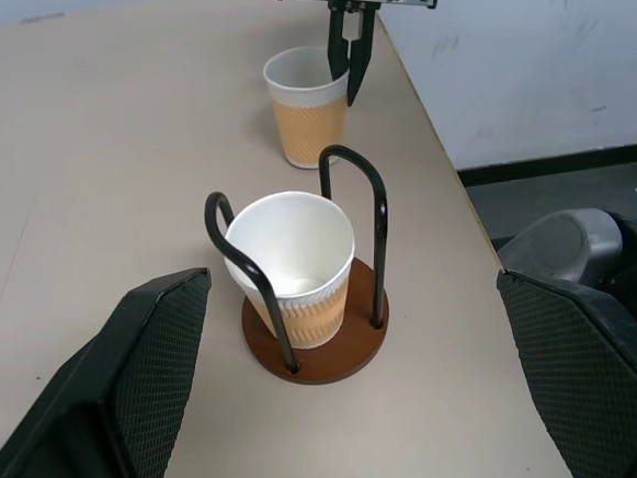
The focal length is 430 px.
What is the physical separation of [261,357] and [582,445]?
9.43 inches

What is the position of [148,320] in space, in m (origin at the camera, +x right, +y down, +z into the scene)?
(-0.028, 0.013, 0.069)

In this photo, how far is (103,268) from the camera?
0.356 metres

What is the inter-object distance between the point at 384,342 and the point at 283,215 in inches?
4.57

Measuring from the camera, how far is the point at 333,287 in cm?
22.7

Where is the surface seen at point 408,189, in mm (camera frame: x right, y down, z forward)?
(79, -44, 384)

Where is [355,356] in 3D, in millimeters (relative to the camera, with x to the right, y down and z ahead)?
(25, 79, 286)

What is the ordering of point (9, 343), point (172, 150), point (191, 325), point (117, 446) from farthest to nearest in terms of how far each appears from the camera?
point (172, 150) > point (9, 343) > point (191, 325) > point (117, 446)

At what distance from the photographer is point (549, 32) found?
896 millimetres

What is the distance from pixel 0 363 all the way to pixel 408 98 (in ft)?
1.435

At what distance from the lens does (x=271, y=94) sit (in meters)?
0.357

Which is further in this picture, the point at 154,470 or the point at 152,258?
the point at 152,258

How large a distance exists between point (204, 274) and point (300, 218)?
0.539 feet

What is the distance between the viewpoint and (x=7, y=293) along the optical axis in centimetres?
35.0

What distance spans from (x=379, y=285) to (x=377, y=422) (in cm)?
9.1

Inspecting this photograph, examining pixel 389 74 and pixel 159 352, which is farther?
pixel 389 74

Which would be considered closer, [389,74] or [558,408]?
[558,408]

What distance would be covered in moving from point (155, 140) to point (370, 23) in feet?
0.805

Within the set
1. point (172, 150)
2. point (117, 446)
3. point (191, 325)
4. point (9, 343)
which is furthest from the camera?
point (172, 150)

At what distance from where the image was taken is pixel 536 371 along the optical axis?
89mm

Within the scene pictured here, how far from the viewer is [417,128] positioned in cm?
43.0

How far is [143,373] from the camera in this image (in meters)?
0.067

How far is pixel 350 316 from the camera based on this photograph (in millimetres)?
304
